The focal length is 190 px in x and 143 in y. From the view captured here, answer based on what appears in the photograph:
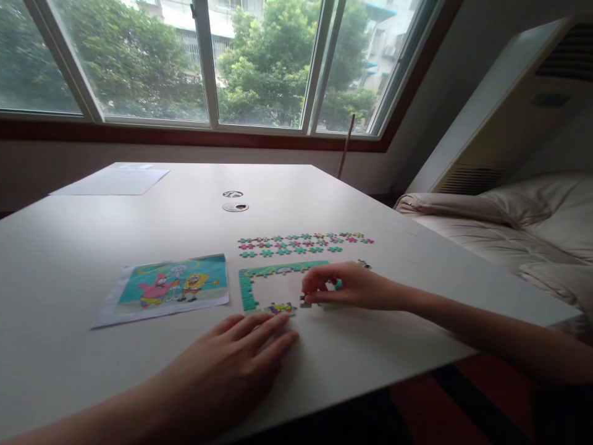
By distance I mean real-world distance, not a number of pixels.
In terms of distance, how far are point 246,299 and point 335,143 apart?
5.965 ft

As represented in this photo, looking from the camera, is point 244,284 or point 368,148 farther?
point 368,148

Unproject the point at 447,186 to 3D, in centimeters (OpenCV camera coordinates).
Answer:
(124.4, -40.0, 169.0)

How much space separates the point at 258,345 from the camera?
176 mm

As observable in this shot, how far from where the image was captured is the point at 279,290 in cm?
27.4

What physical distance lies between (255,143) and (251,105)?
27.350ft

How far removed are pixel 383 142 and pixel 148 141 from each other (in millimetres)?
2057

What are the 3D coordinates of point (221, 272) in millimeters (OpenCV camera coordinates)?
(-117, 102, 287)

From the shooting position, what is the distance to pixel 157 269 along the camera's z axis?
277mm

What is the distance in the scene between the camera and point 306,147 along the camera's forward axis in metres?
1.609

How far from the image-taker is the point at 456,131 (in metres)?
1.503

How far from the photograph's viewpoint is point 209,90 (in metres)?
1.114

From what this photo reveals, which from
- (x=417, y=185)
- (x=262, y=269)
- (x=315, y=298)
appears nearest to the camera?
(x=315, y=298)

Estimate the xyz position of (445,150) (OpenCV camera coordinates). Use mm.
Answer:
(1158, -752, 1583)

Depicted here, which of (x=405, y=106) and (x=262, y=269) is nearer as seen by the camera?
(x=262, y=269)

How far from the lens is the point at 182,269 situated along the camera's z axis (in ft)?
0.925

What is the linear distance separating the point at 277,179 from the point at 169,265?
669mm

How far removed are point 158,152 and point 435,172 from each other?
226.1cm

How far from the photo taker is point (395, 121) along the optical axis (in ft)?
5.806

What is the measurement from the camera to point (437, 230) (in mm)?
1244

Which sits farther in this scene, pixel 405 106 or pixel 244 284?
pixel 405 106

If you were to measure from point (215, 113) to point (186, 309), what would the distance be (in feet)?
5.105

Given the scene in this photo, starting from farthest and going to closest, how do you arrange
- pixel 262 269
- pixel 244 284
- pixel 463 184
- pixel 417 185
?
1. pixel 417 185
2. pixel 463 184
3. pixel 262 269
4. pixel 244 284
